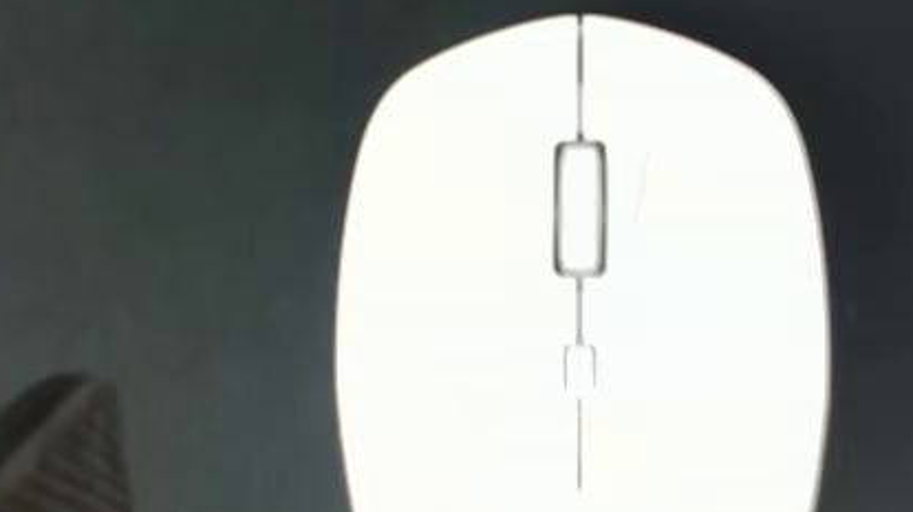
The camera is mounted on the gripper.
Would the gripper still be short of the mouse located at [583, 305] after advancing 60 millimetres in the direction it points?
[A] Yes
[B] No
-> B
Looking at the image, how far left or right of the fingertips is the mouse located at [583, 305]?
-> 5 millimetres to the right
